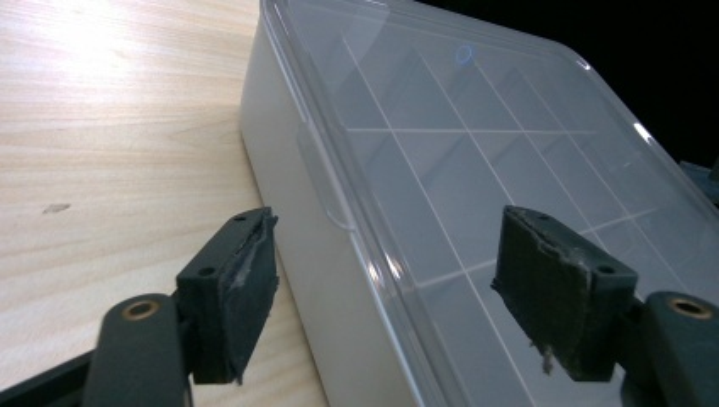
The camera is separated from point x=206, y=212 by 18 centimeters.
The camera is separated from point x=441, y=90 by 23 centimeters.
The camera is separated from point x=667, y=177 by 29 centimeters.
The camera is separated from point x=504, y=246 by 10 centimeters.
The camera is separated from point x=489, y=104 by 25 centimeters.
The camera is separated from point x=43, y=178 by 16 centimeters.
